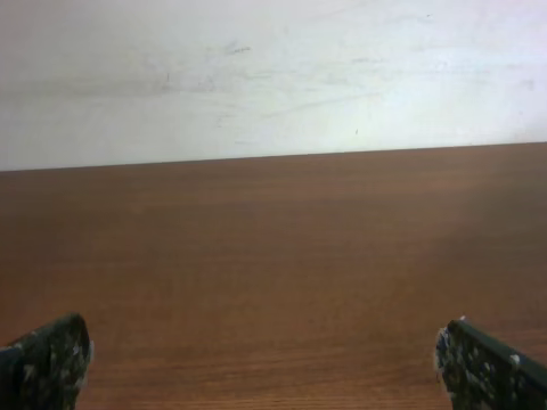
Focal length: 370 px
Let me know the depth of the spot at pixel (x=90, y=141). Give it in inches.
24.4
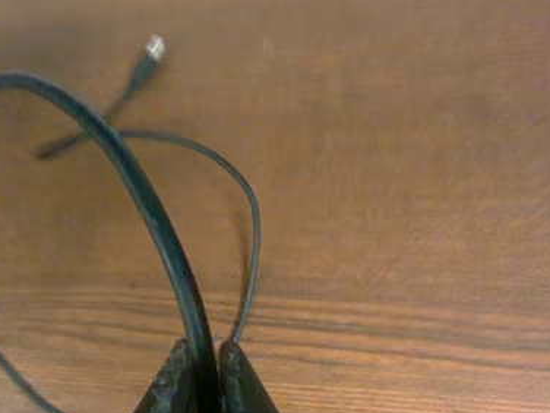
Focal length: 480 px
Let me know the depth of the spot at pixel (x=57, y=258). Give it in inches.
12.8
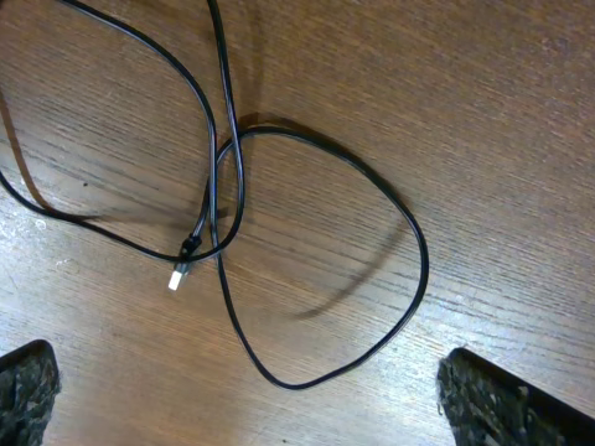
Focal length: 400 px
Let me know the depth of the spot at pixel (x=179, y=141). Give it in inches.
7.4
